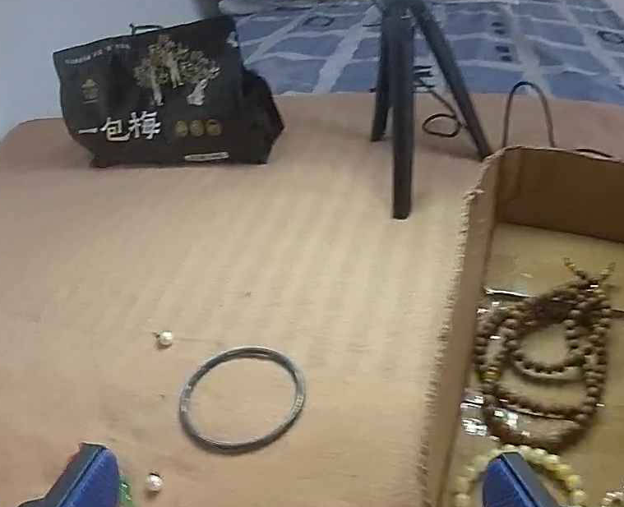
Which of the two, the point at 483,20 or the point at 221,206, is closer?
the point at 221,206

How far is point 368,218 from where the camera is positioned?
1.293ft

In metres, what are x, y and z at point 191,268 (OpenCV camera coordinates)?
(-0.090, 0.010, 0.374)

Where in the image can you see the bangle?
(241, 409)

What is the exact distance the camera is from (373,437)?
24.4 cm

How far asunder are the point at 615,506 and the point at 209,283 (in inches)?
11.54

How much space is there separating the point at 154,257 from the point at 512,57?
61.0 cm

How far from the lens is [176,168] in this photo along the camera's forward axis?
507 mm

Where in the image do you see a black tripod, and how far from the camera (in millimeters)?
(396, 85), 370 millimeters

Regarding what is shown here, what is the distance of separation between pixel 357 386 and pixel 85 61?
43.8 cm

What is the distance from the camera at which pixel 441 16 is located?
0.918 metres

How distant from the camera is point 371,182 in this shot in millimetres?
433

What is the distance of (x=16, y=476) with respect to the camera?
0.809 ft

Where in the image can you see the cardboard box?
(492, 198)

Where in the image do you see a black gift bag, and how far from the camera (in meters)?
[163,100], 0.479 meters

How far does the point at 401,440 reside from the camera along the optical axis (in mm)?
241

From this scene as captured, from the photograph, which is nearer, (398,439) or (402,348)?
(398,439)

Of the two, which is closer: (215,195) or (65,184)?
(215,195)

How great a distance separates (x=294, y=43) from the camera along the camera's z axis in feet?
2.770

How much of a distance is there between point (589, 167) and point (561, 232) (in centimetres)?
5.5

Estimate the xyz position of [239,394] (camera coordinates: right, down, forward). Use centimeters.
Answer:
(-4.1, 8.0, 27.6)
